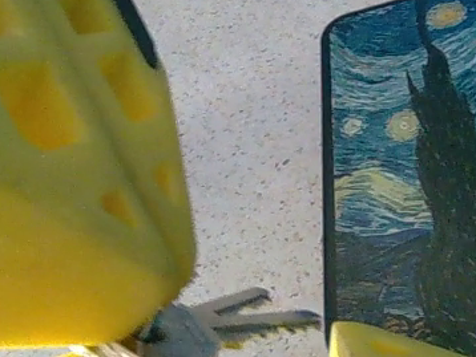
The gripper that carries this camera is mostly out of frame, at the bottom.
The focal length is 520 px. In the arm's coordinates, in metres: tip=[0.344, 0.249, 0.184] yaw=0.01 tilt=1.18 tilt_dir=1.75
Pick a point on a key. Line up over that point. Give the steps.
Key: at (185, 339)
Going straight down, the gripper lands at: (253, 348)
Offset right in the image ≈ -0.004 m
Offset up in the image ≈ -0.004 m
Image right, in the arm's axes = (cos(yaw), sin(yaw)) = (cos(0.01), sin(0.01)) = (1.000, 0.010)
Image up, in the arm's axes = (-sin(yaw), cos(yaw)) = (-0.010, 1.000)
Move = offset right × image right + offset up × image up = -0.004 × (1.000, 0.010) + (-0.004) × (-0.010, 1.000) = (-0.004, -0.004) m
New position = tip + move = (0.344, 0.249) + (-0.004, -0.004) = (0.340, 0.245) m
Length of the move = √((-0.004)² + (-0.004)²) = 0.006 m
Lined up before the move (within 0.02 m)? 0.006 < 0.02, so yes
